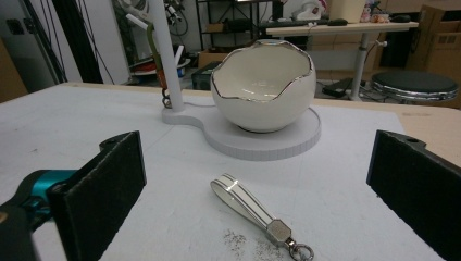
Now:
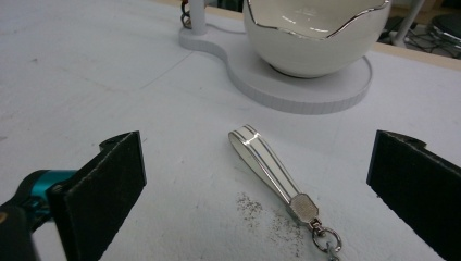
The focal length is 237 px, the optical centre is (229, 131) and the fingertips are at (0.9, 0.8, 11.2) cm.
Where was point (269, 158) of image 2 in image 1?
[245, 196]
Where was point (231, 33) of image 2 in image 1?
[204, 107]
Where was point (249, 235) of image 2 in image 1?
out of view
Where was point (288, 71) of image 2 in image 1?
[254, 128]
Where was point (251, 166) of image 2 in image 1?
[232, 207]
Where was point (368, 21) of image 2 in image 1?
[301, 84]
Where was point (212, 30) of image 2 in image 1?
[189, 107]
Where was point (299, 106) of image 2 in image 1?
[266, 154]
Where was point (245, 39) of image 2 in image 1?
[216, 110]
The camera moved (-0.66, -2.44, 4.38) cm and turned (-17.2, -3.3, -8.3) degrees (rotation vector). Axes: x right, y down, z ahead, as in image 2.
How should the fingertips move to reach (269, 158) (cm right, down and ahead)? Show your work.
In image 1: (245, 196)
Lens distortion: small
With the camera's turn undone = (245, 196) rotated by (17.2, 3.3, 8.3) degrees = (254, 126)
Shift in y = 126 - 158 = -32 px
Pixels from centre = 126 - 131 = -5 px
Depth = (focal length · move down - pixels from centre · move ahead) / shift = (237 · (-2.44) - (-5) · 4.38) / (-32) = (-578.28 - (-21.9)) / (-32) = -556.38 / (-32) = 17.4 cm
Right of the camera = (x - centre x) · depth / focal length = (269 - 229) · 17.4 / 237 = 2.9 cm
Down from the camera = (y - centre y) · depth / focal length = (158 - 131) · 17.4 / 237 = 2.0 cm
From the fingertips = (right, down, depth) - fingertips = (2.9, 2.0, 17.4) - (0.9, 0.8, 11.2) = (2.0, 1.2, 6.2) cm
Between the fingers? no
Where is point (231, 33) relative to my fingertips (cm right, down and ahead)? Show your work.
In image 1: (204, 107)
Lens distortion: small
With the camera's turn undone = (204, 107) rotated by (17.2, 3.3, 8.3) degrees = (226, 28)
Shift in x = 226 - 231 = -5 px, too small to triangulate
Estimated depth ≈ 32.8 cm
Right of the camera = (x - centre x) · depth / focal length = (231 - 229) · 32.8 / 237 = 0.3 cm
Down from the camera = (y - centre y) · depth / focal length = (33 - 131) · 32.8 / 237 = -13.6 cm
From the fingertips = (right, down, depth) - fingertips = (0.3, -13.6, 32.8) - (0.9, 0.8, 11.2) = (-0.6, -14.4, 21.6) cm
Between the fingers? no
